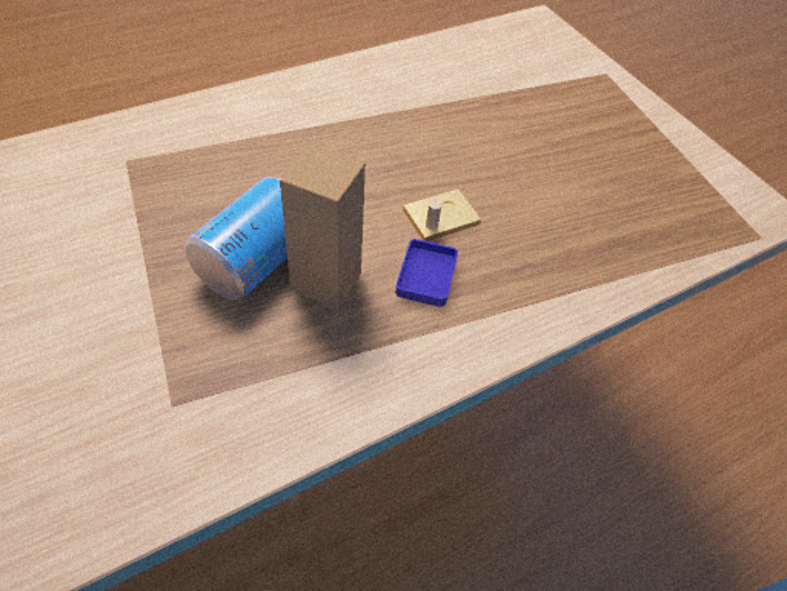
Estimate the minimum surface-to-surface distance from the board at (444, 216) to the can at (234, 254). About 11.1 cm
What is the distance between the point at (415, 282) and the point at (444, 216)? About 9.5 cm
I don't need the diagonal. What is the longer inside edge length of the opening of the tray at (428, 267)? About 6.6 cm
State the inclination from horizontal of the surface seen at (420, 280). About 0 deg
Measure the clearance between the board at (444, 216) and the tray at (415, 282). About 0.9 cm
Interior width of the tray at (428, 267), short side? About 4.8 cm
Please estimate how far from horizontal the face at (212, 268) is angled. About 90 deg
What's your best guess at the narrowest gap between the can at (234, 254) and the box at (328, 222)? About 0.5 cm
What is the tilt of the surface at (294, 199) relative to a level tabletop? About 90 deg
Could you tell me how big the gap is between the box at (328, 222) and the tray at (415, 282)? About 3.9 cm
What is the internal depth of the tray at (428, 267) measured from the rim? About 1.1 cm
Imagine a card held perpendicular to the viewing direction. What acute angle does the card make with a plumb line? About 53 deg
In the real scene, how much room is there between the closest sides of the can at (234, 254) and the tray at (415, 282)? About 9.6 cm
